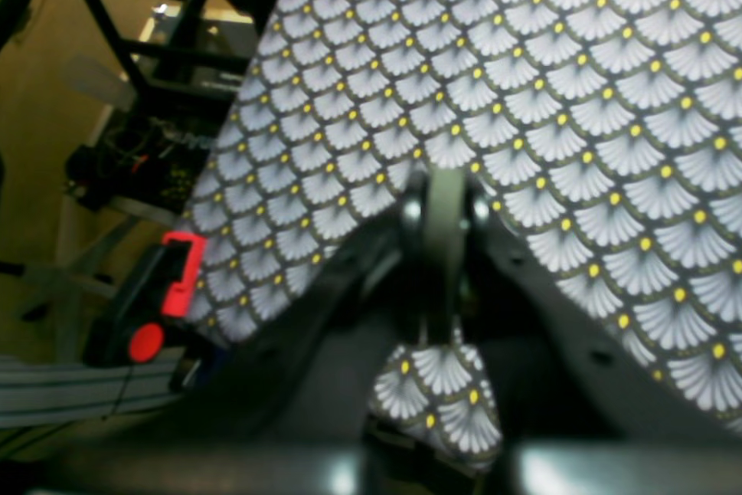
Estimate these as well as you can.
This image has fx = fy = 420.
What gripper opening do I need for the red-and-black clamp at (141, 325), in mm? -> My estimate is 57 millimeters.
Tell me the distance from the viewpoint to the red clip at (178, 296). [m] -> Around 0.280 meters.
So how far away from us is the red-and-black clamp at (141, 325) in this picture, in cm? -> Its depth is about 25.2 centimeters.
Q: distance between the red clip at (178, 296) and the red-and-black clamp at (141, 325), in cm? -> 3.1 centimeters or so.
